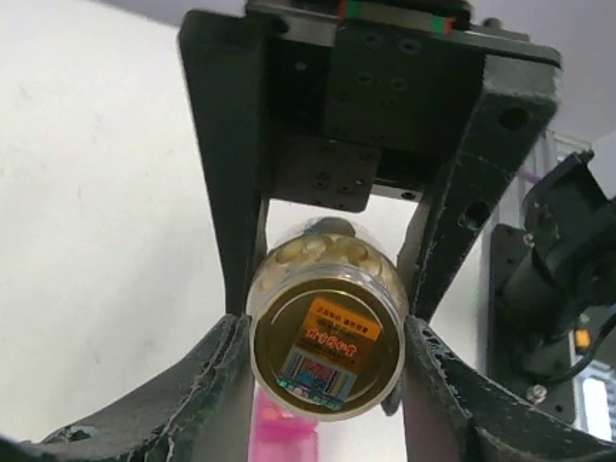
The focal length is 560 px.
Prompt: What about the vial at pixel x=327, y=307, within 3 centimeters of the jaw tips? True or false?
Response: True

